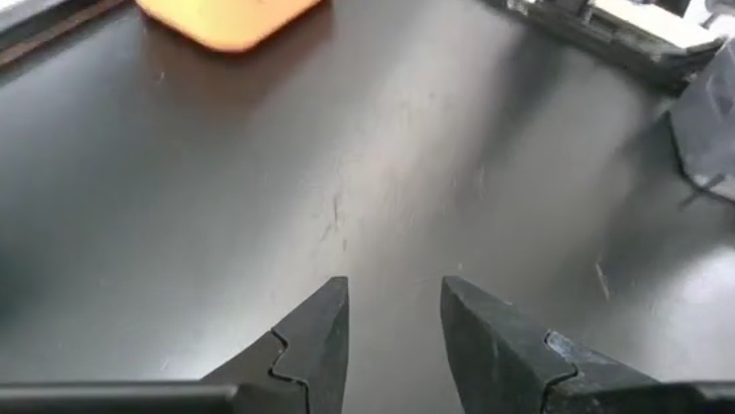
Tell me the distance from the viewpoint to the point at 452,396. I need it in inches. 9.9 inches.
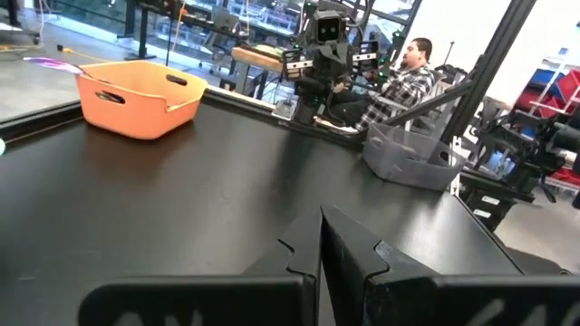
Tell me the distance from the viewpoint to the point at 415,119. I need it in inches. 29.3 inches.
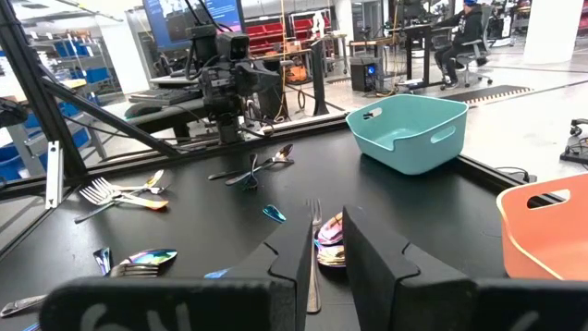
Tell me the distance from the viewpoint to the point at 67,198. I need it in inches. 24.8 inches.
